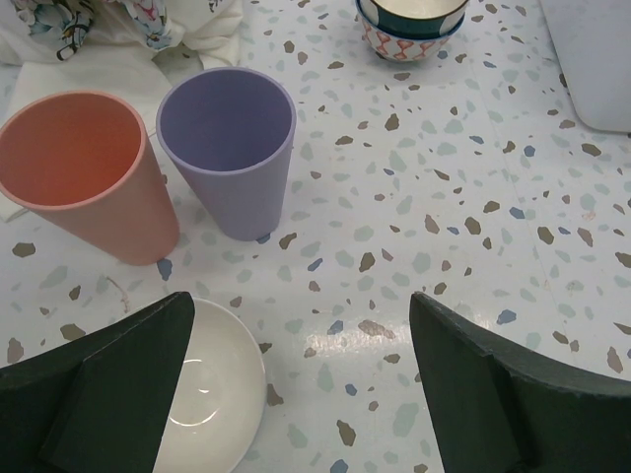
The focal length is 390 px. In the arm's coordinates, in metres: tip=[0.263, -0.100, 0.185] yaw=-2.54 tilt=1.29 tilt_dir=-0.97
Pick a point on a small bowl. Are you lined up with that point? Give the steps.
Small bowl: at (408, 19)
Spot straight below the gripper: (301, 365)
Error right in the image ≈ 0.094 m
Error up in the image ≈ 0.304 m
Image right, in the arm's axes = (cos(yaw), sin(yaw)) = (cos(-2.54), sin(-2.54)) = (-0.824, -0.566)
Image up, in the arm's axes = (-sin(yaw), cos(yaw)) = (0.566, -0.824)
Move = error right × image right + error up × image up = 0.094 × (-0.824, -0.566) + 0.304 × (0.566, -0.824) = (0.095, -0.304) m
Goal = tip + move = (0.263, -0.100) + (0.095, -0.304) = (0.358, -0.404) m
Distance to move = √(0.095² + (-0.304)²) = 0.318 m
Lined up (within 0.02 m)? 0.318 ≥ 0.02, so no
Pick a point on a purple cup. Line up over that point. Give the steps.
Purple cup: at (227, 122)
Spot straight below the gripper: (301, 365)
Error right in the image ≈ -0.061 m
Error up in the image ≈ 0.164 m
Image right, in the arm's axes = (cos(yaw), sin(yaw)) = (cos(-2.54), sin(-2.54)) = (-0.824, -0.566)
Image up, in the arm's axes = (-sin(yaw), cos(yaw)) = (0.566, -0.824)
Move = error right × image right + error up × image up = -0.061 × (-0.824, -0.566) + 0.164 × (0.566, -0.824) = (0.143, -0.101) m
Goal = tip + move = (0.263, -0.100) + (0.143, -0.101) = (0.406, -0.201) m
Distance to move = √(0.143² + (-0.101)²) = 0.175 m
Lined up already (within 0.02 m)? 0.175 ≥ 0.02, so no
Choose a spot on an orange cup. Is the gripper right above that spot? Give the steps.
Orange cup: at (80, 167)
Spot straight below the gripper: (301, 365)
Error right in the image ≈ -0.165 m
Error up in the image ≈ 0.127 m
Image right, in the arm's axes = (cos(yaw), sin(yaw)) = (cos(-2.54), sin(-2.54)) = (-0.824, -0.566)
Image up, in the arm's axes = (-sin(yaw), cos(yaw)) = (0.566, -0.824)
Move = error right × image right + error up × image up = -0.165 × (-0.824, -0.566) + 0.127 × (0.566, -0.824) = (0.208, -0.011) m
Goal = tip + move = (0.263, -0.100) + (0.208, -0.011) = (0.471, -0.111) m
Distance to move = √(0.208² + (-0.011)²) = 0.208 m
Lined up (within 0.02 m)? 0.208 ≥ 0.02, so no
